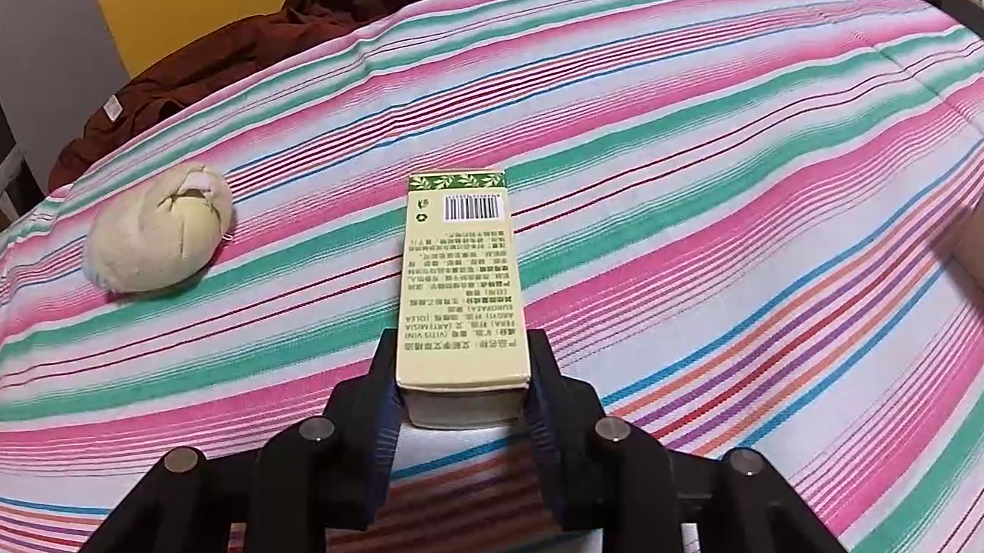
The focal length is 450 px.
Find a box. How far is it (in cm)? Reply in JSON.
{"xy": [462, 364], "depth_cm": 9.6}
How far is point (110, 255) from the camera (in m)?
0.153
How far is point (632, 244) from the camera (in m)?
0.144
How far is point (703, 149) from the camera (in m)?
0.166
